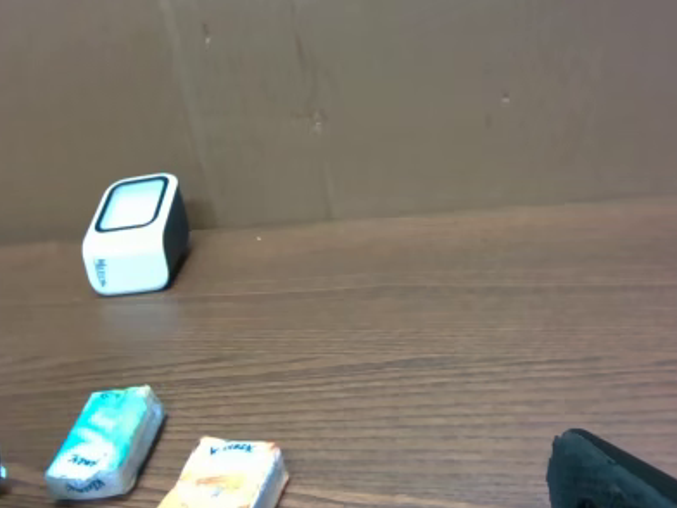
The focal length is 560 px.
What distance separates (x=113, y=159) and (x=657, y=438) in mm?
621

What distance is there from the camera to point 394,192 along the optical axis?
0.627 metres

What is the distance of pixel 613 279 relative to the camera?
1.511ft

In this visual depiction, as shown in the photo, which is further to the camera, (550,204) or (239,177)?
(239,177)

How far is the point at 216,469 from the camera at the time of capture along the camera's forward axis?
30.2cm

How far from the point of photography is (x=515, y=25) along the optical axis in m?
0.526

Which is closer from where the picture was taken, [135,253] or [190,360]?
[190,360]

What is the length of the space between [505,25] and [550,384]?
0.334 meters

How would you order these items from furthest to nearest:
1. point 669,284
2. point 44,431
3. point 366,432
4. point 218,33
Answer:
point 218,33, point 669,284, point 44,431, point 366,432

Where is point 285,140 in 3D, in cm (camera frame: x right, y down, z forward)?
(-6.0, -12.6, 62.3)

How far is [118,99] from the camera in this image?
639 millimetres

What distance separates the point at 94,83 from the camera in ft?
2.083

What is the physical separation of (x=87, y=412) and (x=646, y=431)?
0.338m

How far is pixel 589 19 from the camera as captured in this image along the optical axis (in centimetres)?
51.3

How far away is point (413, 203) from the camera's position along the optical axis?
0.629 m

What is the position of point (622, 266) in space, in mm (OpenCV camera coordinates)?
(227, 10, 474)

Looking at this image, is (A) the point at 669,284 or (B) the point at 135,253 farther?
(B) the point at 135,253

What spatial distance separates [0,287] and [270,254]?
337 mm

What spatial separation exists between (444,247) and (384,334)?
0.481 feet

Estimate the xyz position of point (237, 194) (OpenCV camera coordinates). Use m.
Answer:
(-0.123, -0.072, 0.668)

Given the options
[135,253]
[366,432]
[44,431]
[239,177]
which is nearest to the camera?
[366,432]

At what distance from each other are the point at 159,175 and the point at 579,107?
434 mm

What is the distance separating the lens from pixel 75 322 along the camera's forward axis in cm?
52.8
